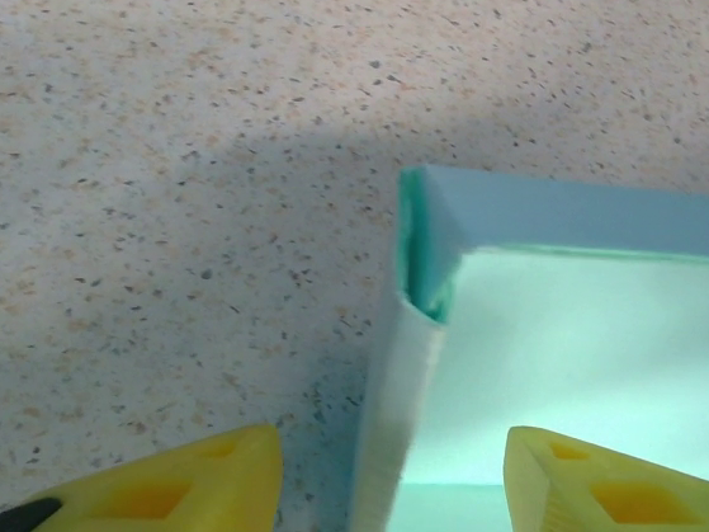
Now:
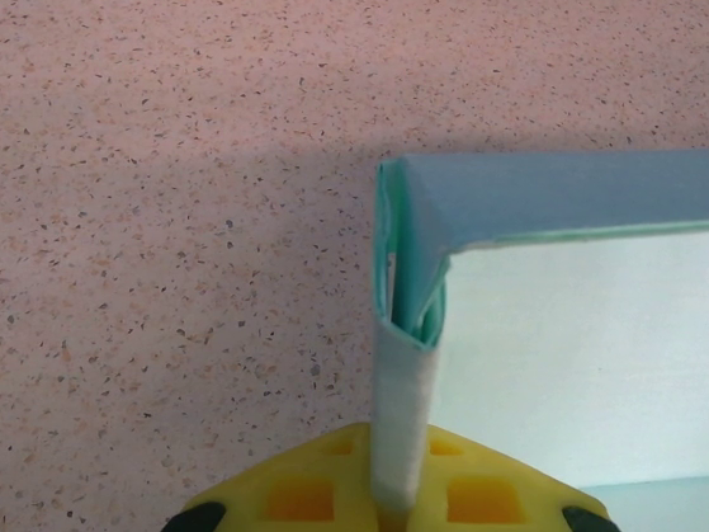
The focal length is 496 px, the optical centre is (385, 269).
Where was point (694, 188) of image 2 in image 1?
moved
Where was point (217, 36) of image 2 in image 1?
out of view
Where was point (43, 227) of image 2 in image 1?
out of view
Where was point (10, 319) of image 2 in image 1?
out of view
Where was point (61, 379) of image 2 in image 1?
out of view
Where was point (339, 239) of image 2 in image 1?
[117, 257]
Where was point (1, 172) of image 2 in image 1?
out of view
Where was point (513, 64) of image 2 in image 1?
out of view
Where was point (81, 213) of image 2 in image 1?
out of view
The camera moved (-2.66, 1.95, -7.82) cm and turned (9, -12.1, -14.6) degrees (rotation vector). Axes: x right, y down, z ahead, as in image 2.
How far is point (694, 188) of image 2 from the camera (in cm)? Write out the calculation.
Match in image 1: it moved, so can't triangulate
Depth by eye ≈ 6.5 cm
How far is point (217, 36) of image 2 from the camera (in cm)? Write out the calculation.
Match in image 1: out of view, so can't triangulate
Depth by eye ≈ 29.5 cm
